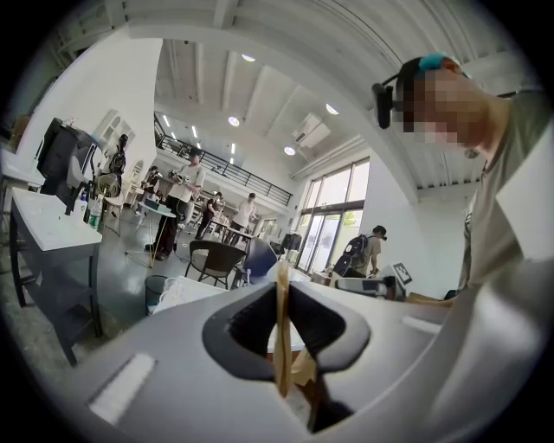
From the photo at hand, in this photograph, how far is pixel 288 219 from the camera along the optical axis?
588.6 cm

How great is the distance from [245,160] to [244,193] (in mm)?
1558

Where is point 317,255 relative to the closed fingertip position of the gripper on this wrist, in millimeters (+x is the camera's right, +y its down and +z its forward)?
(1262, 1076, 4052)

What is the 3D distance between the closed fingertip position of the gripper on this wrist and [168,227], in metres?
2.036

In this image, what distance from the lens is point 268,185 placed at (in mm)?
5804

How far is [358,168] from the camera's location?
363.9cm

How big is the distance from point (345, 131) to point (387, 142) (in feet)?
11.325

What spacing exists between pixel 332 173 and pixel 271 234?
3.683 meters

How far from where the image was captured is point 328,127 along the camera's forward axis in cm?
388.2

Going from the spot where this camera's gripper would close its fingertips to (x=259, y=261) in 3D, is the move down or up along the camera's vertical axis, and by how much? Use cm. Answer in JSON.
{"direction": "down", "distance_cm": 34.2}

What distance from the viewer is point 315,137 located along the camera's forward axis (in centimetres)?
412.8

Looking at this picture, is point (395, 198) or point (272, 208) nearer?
point (395, 198)

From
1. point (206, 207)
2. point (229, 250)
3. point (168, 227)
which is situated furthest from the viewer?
point (206, 207)

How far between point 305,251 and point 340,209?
1.955 metres

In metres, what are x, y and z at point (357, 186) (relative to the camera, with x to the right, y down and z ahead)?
(2.348, -1.063, 3.521)

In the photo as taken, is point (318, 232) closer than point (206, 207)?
No

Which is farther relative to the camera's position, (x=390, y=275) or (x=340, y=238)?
(x=340, y=238)

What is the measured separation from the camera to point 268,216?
6.260 m

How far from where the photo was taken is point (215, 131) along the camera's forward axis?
15.802 ft

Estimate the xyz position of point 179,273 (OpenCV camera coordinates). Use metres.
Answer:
(-1.204, 0.634, 1.301)

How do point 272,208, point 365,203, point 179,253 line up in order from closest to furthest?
point 179,253, point 365,203, point 272,208

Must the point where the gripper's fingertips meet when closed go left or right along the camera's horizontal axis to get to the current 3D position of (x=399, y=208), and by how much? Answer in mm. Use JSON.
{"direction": "right", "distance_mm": 2345}

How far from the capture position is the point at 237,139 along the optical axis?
5.190 meters

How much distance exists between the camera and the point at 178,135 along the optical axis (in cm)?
487.4

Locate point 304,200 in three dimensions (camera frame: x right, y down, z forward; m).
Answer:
(1.120, -0.948, 5.661)

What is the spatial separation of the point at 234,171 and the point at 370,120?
525.7 cm

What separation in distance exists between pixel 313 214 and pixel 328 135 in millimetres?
3077
